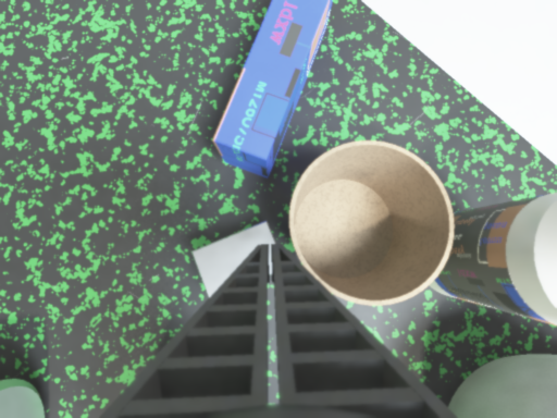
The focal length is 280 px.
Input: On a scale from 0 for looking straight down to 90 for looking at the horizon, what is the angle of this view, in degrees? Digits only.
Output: 8
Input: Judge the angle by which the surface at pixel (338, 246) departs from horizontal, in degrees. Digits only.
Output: 0
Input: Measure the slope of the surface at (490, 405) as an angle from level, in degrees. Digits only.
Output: 80
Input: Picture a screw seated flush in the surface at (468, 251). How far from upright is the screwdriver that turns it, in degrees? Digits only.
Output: 90
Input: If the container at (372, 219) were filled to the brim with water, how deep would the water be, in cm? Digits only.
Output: 5.6
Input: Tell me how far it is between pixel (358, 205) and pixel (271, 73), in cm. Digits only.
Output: 10.4
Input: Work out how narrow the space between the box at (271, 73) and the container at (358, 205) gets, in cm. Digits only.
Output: 2.5
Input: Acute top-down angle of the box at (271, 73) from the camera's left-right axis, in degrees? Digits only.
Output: 70
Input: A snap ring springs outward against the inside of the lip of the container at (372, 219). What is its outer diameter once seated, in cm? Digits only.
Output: 7.9
